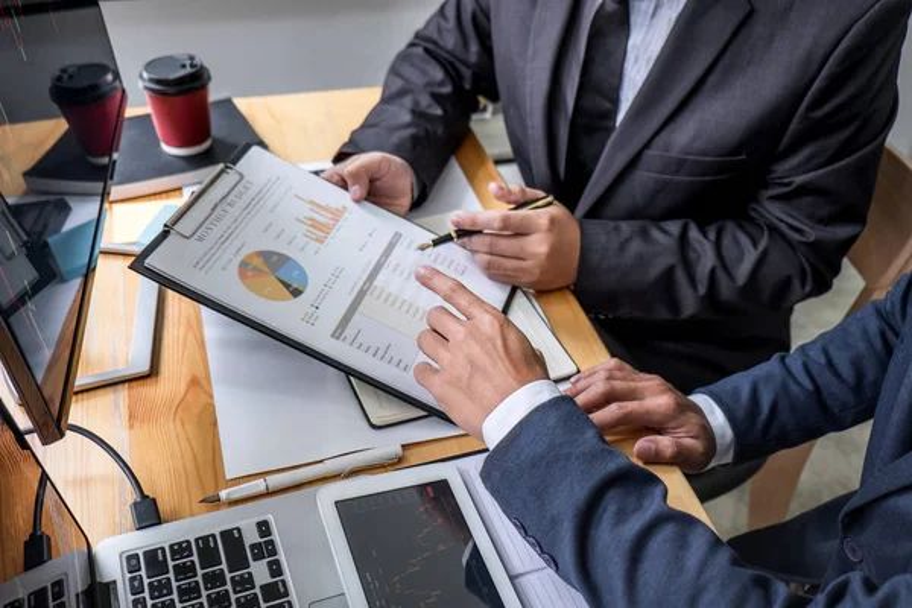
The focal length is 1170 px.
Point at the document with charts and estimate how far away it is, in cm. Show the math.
Position in the image: (312, 269)
Endpoints: (175, 215), (500, 309)
Apparent size = sqrt((500 - 175)**2 + (309 - 215)**2) = 338 px
True size ~ 25.8 cm
Distance = focal length * true size / apparent size = 1170 * 25.8 / 338 = 89.3 cm
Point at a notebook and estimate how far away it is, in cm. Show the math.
Position in the image: (516, 313)
Endpoints: (361, 405), (540, 313)
Apparent size = sqrt((540 - 361)**2 + (405 - 313)**2) = 201 px
True size ~ 15.7 cm
Distance = focal length * true size / apparent size = 1170 * 15.7 / 201 = 91.4 cm
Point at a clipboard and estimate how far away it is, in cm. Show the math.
Position in the image: (190, 230)
Endpoints: (175, 212), (452, 421)
Apparent size = sqrt((452 - 175)**2 + (421 - 212)**2) = 347 px
True size ~ 26.6 cm
Distance = focal length * true size / apparent size = 1170 * 26.6 / 347 = 89.7 cm
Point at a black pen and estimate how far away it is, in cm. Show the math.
Position in the image: (479, 231)
Endpoints: (418, 250), (554, 198)
Apparent size = sqrt((554 - 418)**2 + (250 - 198)**2) = 146 px
True size ~ 12.7 cm
Distance = focal length * true size / apparent size = 1170 * 12.7 / 146 = 101.8 cm
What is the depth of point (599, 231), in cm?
101.4
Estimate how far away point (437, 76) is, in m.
1.18
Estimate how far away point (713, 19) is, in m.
0.99
